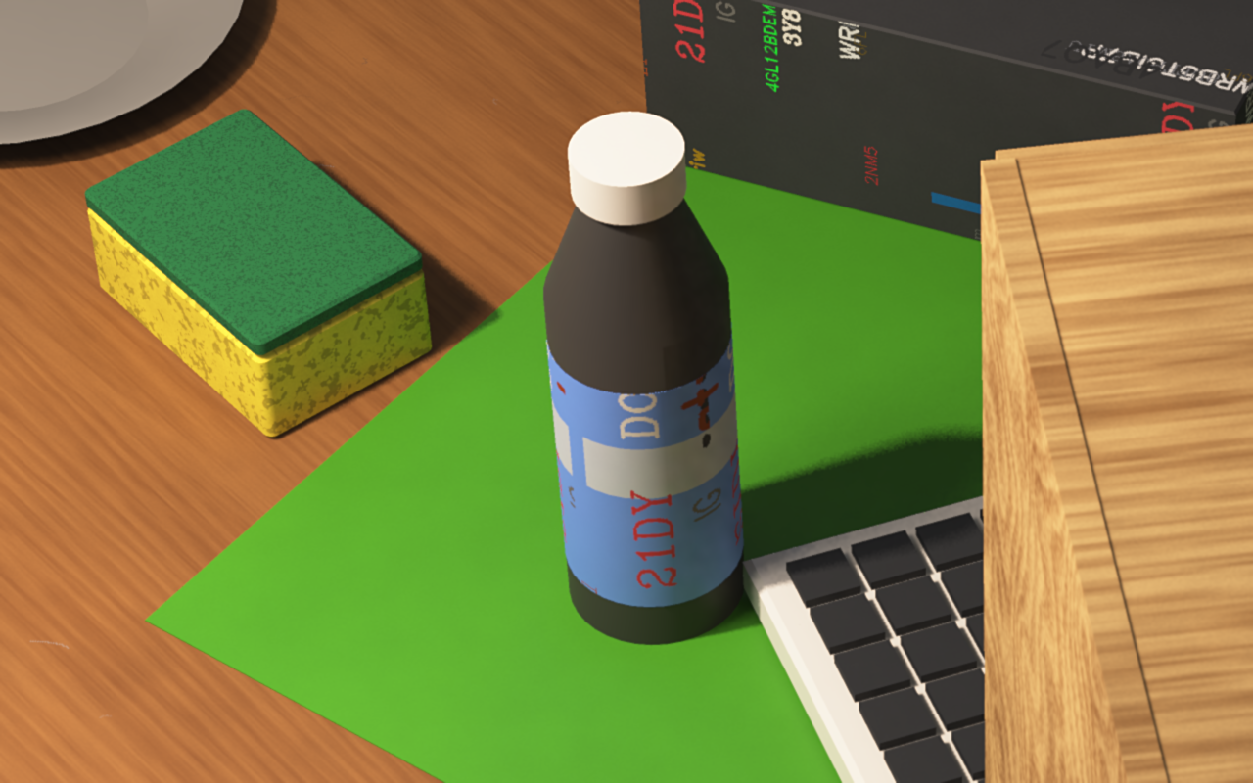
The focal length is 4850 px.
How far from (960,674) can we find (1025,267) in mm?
266

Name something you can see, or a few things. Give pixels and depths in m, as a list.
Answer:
- bottle (643, 392): 1.270 m

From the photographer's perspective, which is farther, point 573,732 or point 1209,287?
point 573,732

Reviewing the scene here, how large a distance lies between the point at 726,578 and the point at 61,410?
0.712ft

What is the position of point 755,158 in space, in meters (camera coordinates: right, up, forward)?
(0.039, 0.071, 1.468)

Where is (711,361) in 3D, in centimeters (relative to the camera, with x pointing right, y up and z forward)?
(2.2, 0.8, 127.5)

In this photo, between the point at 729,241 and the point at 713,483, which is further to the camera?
the point at 729,241

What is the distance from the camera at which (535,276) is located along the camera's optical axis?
145.0 centimetres

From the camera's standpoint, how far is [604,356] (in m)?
1.264

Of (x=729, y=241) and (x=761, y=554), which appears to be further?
(x=729, y=241)

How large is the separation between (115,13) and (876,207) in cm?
26.4

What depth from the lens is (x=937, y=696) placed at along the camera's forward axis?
1290mm

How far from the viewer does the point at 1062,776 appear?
1046 millimetres

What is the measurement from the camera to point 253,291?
4.574ft

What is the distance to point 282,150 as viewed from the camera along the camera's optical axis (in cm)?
144.0

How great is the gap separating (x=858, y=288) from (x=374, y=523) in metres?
0.168

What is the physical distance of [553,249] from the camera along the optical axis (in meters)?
1.460

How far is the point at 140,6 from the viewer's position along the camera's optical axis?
155.3 cm
